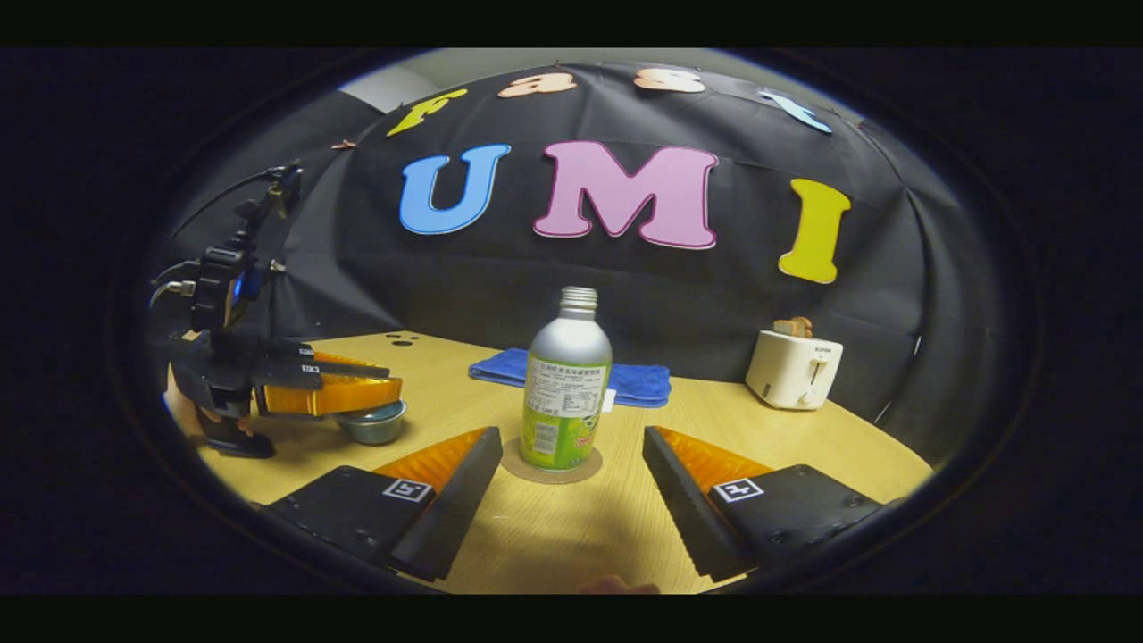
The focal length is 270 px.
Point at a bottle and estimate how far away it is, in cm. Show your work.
Position in the image: (569, 351)
Endpoints: (526, 374), (606, 384)
Apparent size = sqrt((606 - 526)^2 + (384 - 374)^2) = 81 px
Real size ≈ 6.1 cm
Distance = focal length * real size / apparent size = 270 * 6.1 / 81 = 20.3 cm
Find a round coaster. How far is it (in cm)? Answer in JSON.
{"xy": [521, 470], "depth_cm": 21.1}
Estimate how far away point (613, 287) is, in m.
0.53
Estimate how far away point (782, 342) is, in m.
0.39
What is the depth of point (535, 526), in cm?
14.4
